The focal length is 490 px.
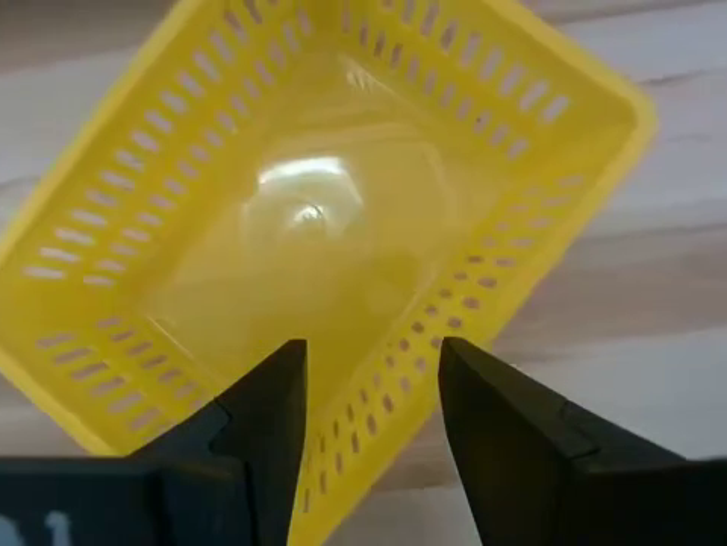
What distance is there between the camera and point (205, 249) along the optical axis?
0.593ft

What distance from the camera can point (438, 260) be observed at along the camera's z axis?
0.179 m

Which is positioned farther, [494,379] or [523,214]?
[523,214]

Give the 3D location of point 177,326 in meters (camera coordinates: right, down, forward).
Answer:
(-0.071, 0.020, 0.181)

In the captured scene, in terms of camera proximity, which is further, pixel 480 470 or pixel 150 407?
pixel 150 407

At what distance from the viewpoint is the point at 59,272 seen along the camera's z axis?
0.456 feet

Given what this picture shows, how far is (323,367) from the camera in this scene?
0.590 feet

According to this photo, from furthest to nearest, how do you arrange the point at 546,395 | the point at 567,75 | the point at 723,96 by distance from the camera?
the point at 723,96 → the point at 567,75 → the point at 546,395

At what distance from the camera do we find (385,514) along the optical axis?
18.3cm

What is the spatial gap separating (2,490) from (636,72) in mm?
208

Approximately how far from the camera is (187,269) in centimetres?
18.1

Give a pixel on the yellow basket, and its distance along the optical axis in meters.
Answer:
[309, 244], 0.181 meters

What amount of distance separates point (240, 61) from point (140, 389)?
107mm

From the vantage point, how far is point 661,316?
0.586 feet

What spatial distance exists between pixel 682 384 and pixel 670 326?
0.021 metres

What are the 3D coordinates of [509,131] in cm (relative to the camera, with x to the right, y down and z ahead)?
(4.7, -4.6, 16.1)

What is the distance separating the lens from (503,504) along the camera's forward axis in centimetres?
7.9

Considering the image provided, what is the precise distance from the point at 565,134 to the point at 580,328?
0.234 feet
